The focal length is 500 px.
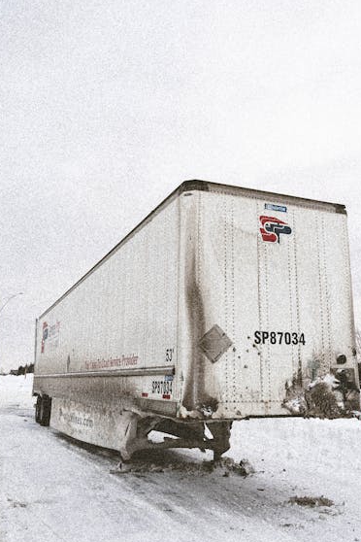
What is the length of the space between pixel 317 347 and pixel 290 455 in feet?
13.6

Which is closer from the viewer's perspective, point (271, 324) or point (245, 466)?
point (271, 324)

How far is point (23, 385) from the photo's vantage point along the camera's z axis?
46221 mm

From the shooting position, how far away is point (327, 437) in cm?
1139

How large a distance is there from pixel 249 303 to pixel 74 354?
7.05m

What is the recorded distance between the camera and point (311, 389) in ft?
22.1

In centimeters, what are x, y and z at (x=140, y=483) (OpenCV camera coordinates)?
(-63, 333, 795)

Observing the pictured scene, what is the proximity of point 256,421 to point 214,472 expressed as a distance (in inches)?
201

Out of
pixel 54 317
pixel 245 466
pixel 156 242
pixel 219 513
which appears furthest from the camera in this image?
pixel 54 317

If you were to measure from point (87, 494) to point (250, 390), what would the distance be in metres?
2.82

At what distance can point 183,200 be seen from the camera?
669 cm

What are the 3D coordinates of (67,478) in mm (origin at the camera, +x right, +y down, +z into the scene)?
(-1809, 3329, 8185)

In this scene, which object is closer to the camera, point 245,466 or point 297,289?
point 297,289

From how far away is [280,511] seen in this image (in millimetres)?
6454

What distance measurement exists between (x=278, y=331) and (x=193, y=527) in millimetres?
2605

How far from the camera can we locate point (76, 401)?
1177 cm

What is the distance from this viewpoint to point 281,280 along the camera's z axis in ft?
22.7

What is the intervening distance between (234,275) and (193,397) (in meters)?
1.66

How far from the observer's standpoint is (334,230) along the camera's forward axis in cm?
754

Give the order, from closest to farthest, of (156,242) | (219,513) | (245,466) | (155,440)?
1. (219,513)
2. (156,242)
3. (245,466)
4. (155,440)

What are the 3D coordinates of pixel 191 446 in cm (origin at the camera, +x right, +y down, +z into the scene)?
(18, 282, 810)

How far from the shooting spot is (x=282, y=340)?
22.1ft

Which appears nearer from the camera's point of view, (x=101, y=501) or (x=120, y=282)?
(x=101, y=501)
